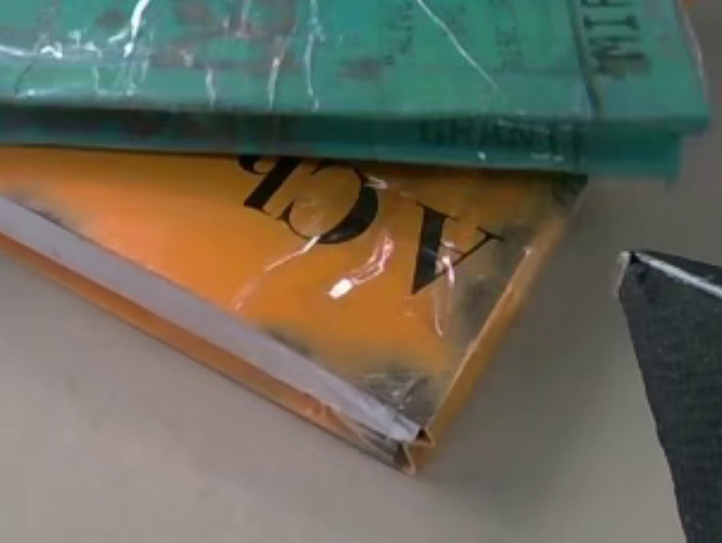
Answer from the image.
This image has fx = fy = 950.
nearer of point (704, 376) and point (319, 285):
point (704, 376)
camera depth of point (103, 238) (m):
0.23
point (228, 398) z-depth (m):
0.24
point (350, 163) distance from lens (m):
0.26
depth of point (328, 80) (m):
0.25
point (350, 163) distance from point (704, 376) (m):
0.18
